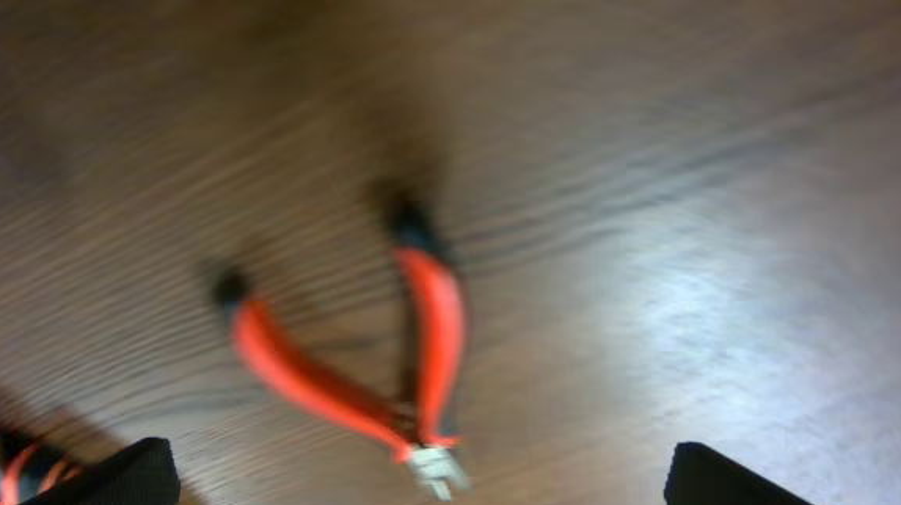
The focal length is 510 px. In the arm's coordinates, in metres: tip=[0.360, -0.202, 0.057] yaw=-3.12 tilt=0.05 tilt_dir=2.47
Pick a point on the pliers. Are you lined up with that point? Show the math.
Pliers: at (419, 436)
Where the gripper would land: (413, 298)
Gap right in the image ≈ 0.002 m
Gap up in the image ≈ -0.049 m
Image right, in the arm's axes = (cos(yaw), sin(yaw)) = (cos(-3.12), sin(-3.12)) = (-1.000, -0.022)
Image up, in the arm's axes = (-sin(yaw), cos(yaw)) = (0.022, -1.000)
Move = gap right × image right + gap up × image up = 0.002 × (-1.000, -0.022) + (-0.049) × (0.022, -1.000) = (-0.003, 0.049) m
Goal = tip + move = (0.360, -0.202) + (-0.003, 0.049) = (0.357, -0.153) m
Distance to move = √((-0.003)² + 0.049²) = 0.049 m
Lined up (within 0.02 m)? 0.049 ≥ 0.02, so no
